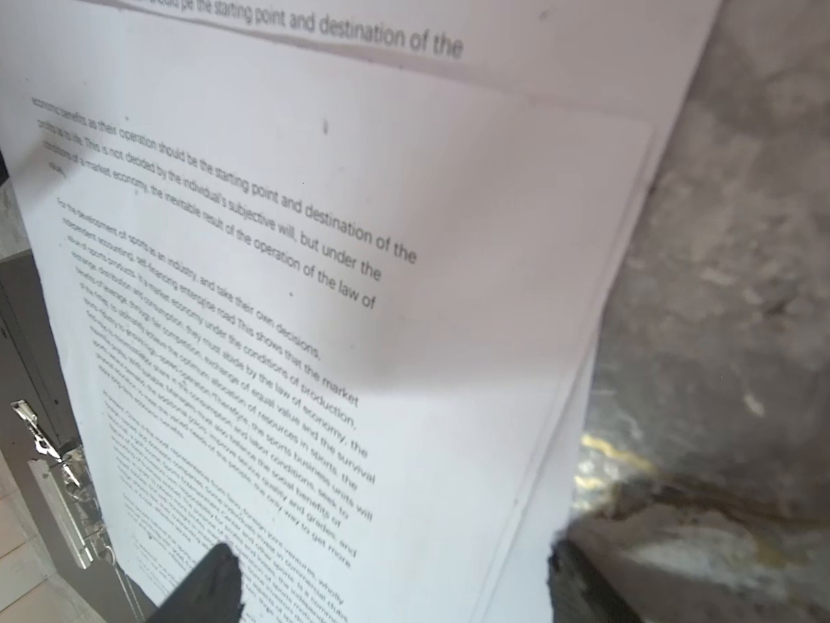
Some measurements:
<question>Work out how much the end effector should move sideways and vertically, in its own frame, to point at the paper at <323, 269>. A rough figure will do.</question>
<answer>The in-plane displacement from the gripper axis to the paper at <323, 269> amounts to 15mm to the left and 48mm up.</answer>
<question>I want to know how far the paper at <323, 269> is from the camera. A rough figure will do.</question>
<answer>The paper at <323, 269> sits 104mm from the camera.</answer>
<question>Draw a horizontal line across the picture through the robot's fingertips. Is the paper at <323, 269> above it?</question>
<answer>Yes.</answer>
